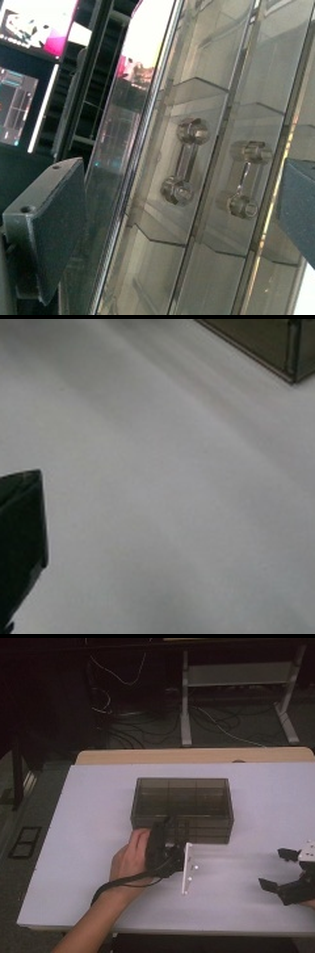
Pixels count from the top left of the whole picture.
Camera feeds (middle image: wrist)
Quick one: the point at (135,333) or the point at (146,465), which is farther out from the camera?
point at (135,333)

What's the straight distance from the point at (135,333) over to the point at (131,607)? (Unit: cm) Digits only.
16.8

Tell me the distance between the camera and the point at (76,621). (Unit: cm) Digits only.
15.2

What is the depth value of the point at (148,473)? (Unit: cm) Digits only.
18.6

